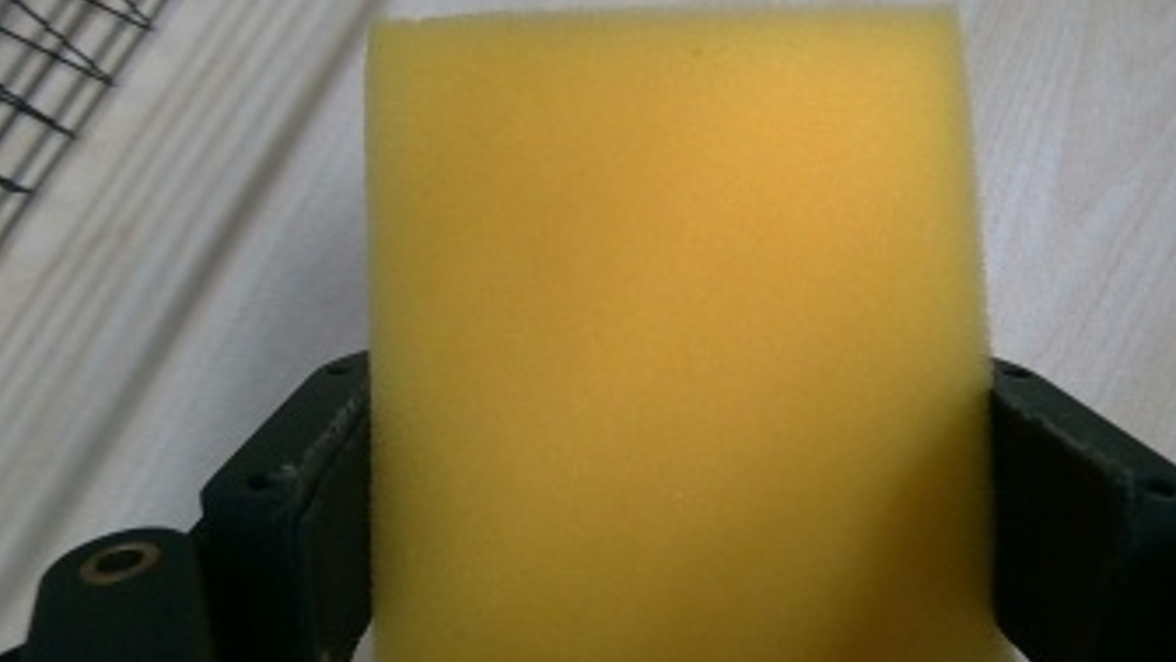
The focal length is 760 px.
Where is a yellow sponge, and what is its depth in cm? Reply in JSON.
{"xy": [670, 397], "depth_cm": 7.8}
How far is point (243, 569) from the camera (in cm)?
6.6
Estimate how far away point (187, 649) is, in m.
0.055
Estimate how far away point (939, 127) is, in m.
0.082
